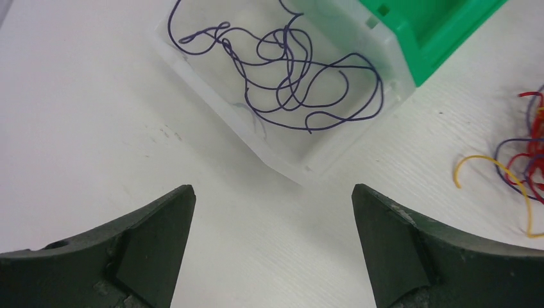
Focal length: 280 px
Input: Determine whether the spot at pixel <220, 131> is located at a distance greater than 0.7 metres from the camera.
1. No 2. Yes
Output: 1
